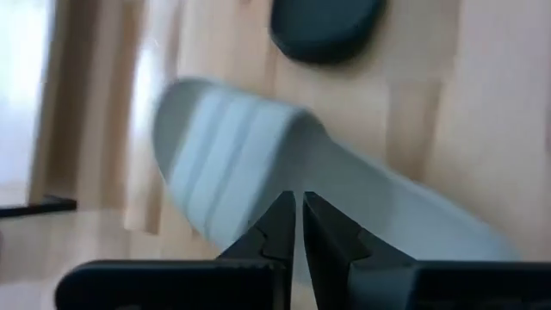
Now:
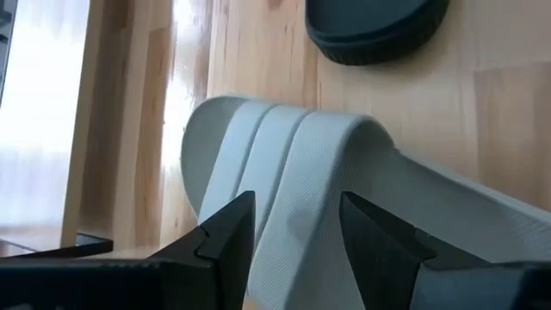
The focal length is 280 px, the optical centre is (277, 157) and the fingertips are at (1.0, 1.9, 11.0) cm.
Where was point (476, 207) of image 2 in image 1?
[379, 182]
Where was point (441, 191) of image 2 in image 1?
[357, 169]
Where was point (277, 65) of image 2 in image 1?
[243, 55]
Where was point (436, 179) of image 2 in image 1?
[355, 160]
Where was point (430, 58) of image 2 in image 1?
[363, 65]
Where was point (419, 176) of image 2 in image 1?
[342, 158]
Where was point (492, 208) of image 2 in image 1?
[389, 183]
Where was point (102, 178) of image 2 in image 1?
[66, 142]
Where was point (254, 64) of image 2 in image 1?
[223, 50]
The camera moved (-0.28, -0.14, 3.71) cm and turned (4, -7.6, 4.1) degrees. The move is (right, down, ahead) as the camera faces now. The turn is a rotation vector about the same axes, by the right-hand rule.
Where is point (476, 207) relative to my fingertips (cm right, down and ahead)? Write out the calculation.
Same point in image 1: (379, 182)
Lens distortion: small
With the camera's turn undone = (379, 182) rotated by (-4, 7.6, -4.1) degrees = (427, 195)
Disparity in x = 427 - 476 = -49 px
Pixels from centre = 427 - 277 = 150 px
Depth = (focal length * move right - pixels from centre * move ahead) / disparity = (280 * (-0.28) - 150 * 3.71) / (-49) = (-78.4 - 556.5) / (-49) = -634.9 / (-49) = 13.0 cm
Right of the camera ~ 9.4 cm
Down from the camera ~ 2.4 cm
Offset = (right, down, depth) - fingertips = (9.4, 2.4, 13.0) - (1.0, 1.9, 11.0) = (8.4, 0.5, 2.0) cm
Is that point where the fingertips would close? no
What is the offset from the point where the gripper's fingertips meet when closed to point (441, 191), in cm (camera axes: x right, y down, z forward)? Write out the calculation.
Same point in image 1: (357, 169)
Lens distortion: small
With the camera's turn undone = (357, 169) rotated by (-4, 7.6, -4.1) degrees = (401, 182)
Disparity in x = 401 - 441 = -40 px
Pixels from centre = 401 - 277 = 124 px
Depth = (focal length * move right - pixels from centre * move ahead) / disparity = (280 * (-0.28) - 124 * 3.71) / (-40) = (-78.4 - 460.04) / (-40) = -538.44 / (-40) = 13.5 cm
Right of the camera = (x - centre x) * depth / focal length = (441 - 277) * 13.5 / 280 = 7.9 cm
Down from the camera = (y - centre y) * depth / focal length = (191 - 157) * 13.5 / 280 = 1.6 cm
Offset = (right, down, depth) - fingertips = (7.9, 1.6, 13.5) - (1.0, 1.9, 11.0) = (6.9, -0.3, 2.5) cm
Is that point where the fingertips would close? no
